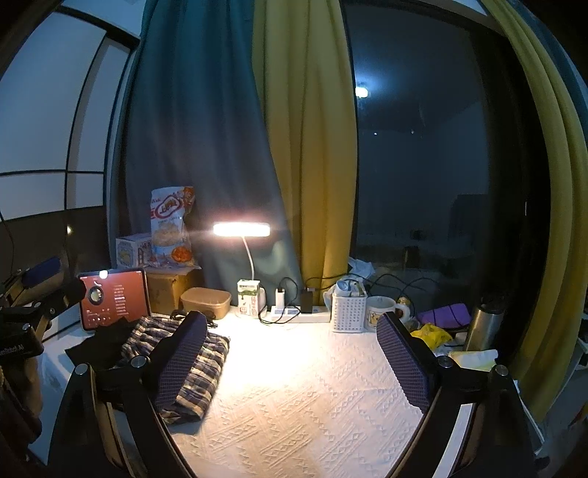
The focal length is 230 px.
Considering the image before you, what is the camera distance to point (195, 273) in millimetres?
765

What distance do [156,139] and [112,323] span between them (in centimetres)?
65.8

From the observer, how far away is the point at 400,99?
2.081 feet

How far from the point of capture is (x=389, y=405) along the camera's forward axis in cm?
33.0

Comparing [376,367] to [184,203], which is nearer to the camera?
[376,367]

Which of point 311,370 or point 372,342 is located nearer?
point 311,370

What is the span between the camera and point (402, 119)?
0.65 metres

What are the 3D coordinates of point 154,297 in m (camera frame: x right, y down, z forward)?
(-0.453, 0.161, 0.628)

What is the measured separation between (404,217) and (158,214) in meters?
0.87

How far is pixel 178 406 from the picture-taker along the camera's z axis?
0.29m

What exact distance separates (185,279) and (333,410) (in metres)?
0.60

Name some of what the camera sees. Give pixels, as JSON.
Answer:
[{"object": "pants", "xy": [199, 368]}]

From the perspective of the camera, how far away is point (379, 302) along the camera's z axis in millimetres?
634

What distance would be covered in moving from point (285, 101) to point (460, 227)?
2.560 ft

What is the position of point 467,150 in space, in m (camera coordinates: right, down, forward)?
(0.732, -0.406, 0.659)

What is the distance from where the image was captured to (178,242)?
0.69 m

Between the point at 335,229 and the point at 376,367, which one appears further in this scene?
the point at 335,229

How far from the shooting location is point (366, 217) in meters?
0.71
